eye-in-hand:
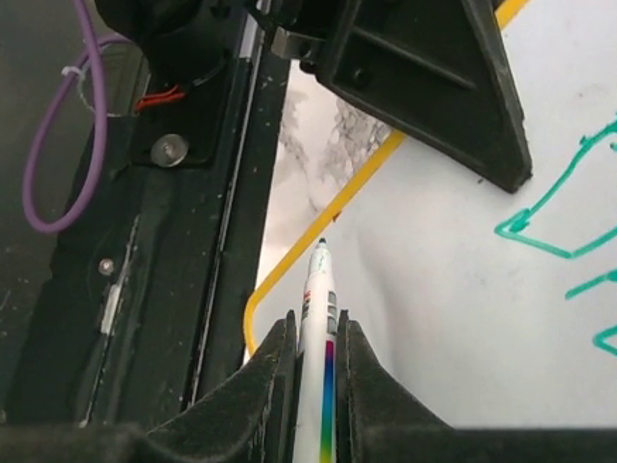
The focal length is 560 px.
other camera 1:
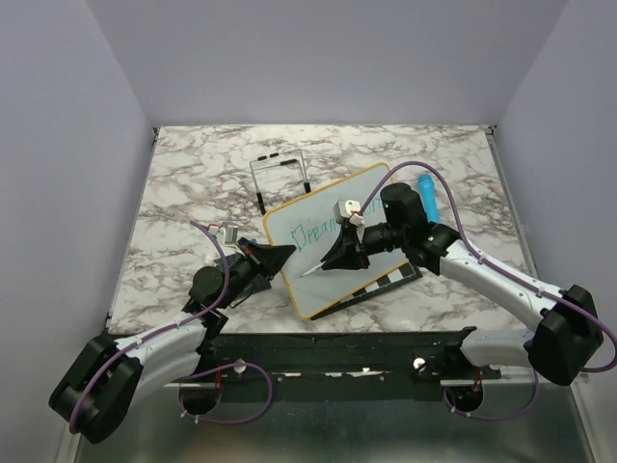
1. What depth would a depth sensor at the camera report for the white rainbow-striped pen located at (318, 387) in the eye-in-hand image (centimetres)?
12
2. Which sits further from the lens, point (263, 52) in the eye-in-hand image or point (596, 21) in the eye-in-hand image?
point (263, 52) in the eye-in-hand image
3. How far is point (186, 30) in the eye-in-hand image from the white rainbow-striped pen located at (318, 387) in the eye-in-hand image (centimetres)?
36
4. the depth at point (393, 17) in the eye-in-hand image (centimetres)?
20
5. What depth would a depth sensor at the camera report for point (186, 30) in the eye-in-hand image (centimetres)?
42
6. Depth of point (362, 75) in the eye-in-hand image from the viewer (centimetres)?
21
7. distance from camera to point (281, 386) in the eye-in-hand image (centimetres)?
11
